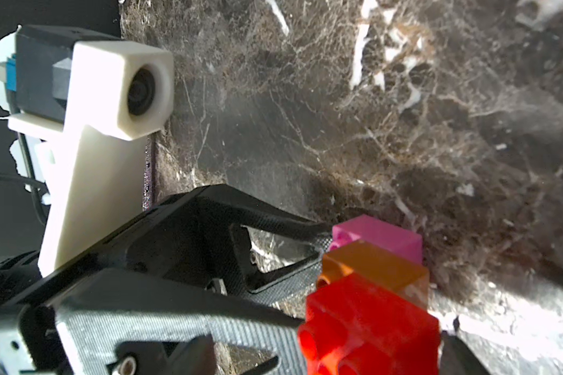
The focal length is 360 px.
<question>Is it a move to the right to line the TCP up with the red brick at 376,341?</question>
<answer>Yes.</answer>
